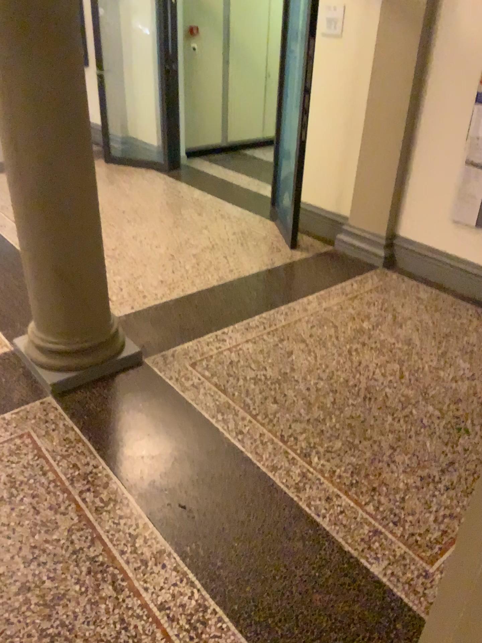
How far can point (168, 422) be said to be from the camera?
2.61 meters

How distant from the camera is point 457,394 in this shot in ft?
9.27

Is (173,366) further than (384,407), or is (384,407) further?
(173,366)

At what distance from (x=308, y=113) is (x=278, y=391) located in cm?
278

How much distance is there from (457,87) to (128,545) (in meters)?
3.34

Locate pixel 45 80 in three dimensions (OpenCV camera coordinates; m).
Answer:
(-0.80, -0.96, 2.20)

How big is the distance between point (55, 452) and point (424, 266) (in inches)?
116

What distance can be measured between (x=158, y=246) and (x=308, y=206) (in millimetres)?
1430

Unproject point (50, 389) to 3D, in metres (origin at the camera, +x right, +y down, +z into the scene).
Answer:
(-0.98, 0.38, 2.76)

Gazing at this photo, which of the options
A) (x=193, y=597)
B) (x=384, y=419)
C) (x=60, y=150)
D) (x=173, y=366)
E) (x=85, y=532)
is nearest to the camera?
(x=193, y=597)

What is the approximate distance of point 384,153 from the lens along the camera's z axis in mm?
4051

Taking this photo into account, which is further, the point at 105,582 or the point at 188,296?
the point at 188,296

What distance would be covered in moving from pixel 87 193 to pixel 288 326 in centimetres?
149

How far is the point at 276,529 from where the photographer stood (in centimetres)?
208

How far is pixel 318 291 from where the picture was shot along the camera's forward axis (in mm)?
3885

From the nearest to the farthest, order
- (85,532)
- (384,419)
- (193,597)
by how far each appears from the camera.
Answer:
(193,597), (85,532), (384,419)

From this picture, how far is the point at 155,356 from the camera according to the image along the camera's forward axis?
3.08 meters

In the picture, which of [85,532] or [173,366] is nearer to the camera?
[85,532]

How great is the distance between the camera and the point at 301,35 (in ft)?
14.6

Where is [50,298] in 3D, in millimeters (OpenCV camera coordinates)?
(-940, -77, 2662)

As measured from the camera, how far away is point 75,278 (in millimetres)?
2678

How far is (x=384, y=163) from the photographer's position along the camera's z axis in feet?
13.4

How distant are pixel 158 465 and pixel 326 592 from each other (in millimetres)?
882
